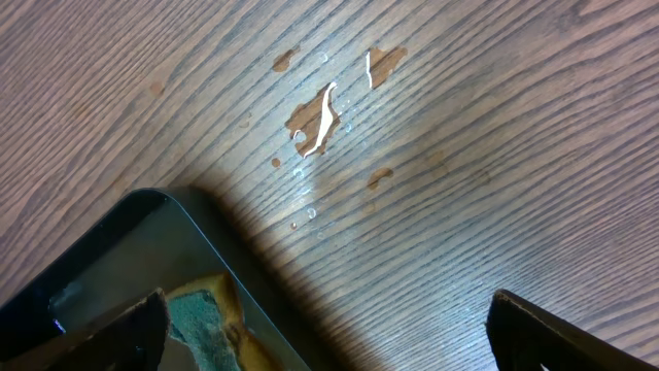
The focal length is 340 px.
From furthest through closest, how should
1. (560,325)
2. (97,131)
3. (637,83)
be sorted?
(97,131), (637,83), (560,325)

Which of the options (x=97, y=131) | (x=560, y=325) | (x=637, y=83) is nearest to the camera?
(x=560, y=325)

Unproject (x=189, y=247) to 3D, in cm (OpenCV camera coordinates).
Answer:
(-9.5, 4.4, 23.2)

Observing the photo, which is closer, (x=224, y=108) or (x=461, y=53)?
(x=461, y=53)

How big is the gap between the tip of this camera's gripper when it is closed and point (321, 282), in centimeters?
13.3

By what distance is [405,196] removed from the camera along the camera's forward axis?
0.205 meters

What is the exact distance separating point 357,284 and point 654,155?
0.183m

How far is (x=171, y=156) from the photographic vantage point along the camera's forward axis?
0.735 feet

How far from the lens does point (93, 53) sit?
8.61 inches

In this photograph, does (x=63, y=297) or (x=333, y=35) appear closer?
(x=333, y=35)

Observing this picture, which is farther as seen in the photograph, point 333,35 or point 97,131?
point 97,131

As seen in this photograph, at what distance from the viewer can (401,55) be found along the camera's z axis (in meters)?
0.191

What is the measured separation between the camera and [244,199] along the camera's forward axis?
22.2 centimetres

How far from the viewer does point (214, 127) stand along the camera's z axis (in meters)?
0.216

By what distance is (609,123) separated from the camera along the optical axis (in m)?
0.181

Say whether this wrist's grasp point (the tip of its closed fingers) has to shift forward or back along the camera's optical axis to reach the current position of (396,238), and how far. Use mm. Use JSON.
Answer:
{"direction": "forward", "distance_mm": 116}

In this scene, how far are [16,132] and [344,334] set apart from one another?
0.901 feet

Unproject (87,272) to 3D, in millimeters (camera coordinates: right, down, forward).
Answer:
(-180, 67, 249)

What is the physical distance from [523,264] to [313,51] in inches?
7.10

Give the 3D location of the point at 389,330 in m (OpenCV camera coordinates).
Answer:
(0.042, 0.098, 0.223)

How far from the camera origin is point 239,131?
0.701 feet

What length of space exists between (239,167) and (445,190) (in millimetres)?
130

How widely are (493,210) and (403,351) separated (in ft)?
0.367

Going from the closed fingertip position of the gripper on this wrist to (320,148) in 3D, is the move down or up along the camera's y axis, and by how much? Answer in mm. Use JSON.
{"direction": "up", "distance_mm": 57}

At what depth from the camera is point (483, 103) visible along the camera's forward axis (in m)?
0.189

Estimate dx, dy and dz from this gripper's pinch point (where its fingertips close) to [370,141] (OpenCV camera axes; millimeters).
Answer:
(27, -61, 108)

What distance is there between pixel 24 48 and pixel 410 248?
291 millimetres
